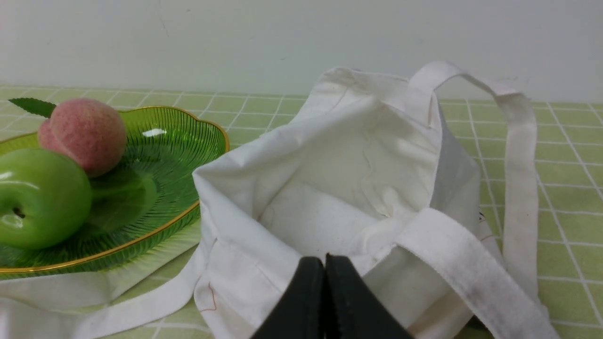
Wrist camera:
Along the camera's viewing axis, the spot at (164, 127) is 45.8 centimetres out.
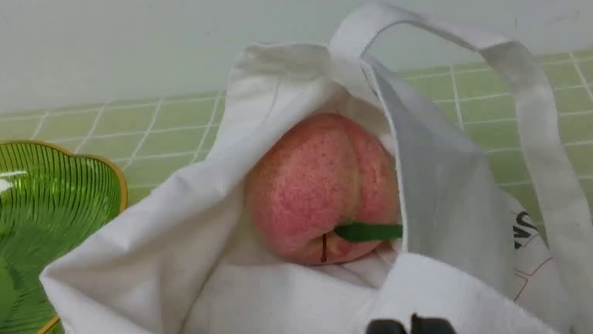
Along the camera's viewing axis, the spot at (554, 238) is 32.8 centimetres out.
